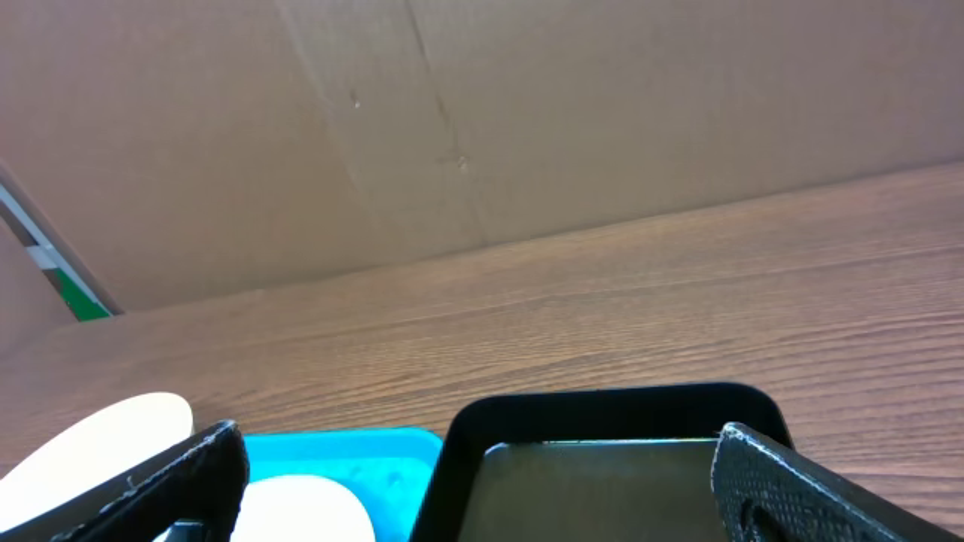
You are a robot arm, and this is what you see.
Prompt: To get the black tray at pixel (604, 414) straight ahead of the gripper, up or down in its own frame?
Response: Shift down.

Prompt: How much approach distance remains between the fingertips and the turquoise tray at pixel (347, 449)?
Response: Approximately 8 inches.

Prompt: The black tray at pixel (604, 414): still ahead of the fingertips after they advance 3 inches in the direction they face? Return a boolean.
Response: true

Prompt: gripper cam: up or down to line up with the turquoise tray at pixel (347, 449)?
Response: Down, in the image.

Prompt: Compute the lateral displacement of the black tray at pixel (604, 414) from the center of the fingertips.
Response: Approximately 3 inches right.

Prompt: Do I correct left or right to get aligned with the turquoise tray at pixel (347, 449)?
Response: From what I can see, left.

